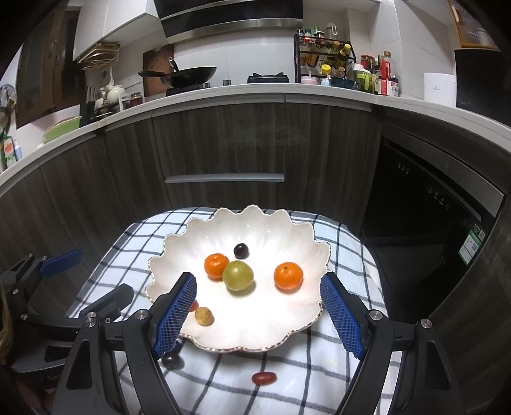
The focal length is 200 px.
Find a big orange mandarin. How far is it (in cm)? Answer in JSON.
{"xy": [288, 275], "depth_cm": 28.2}
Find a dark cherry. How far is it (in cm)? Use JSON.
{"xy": [240, 250], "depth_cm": 35.3}
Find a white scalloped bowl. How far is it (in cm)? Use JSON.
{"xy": [258, 320], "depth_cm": 25.5}
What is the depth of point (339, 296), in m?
0.089
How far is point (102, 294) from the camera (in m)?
0.276
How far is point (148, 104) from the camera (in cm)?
64.7
